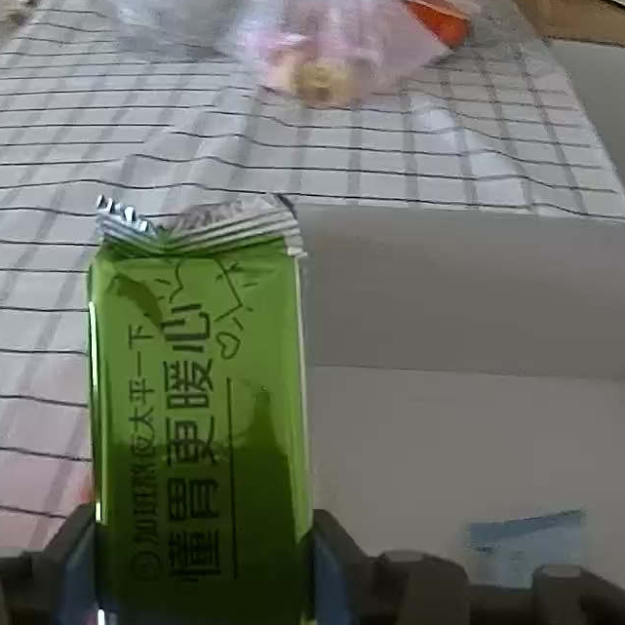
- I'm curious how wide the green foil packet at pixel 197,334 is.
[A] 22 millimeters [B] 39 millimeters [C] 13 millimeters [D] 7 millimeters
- B
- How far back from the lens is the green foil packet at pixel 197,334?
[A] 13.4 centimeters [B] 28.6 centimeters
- A
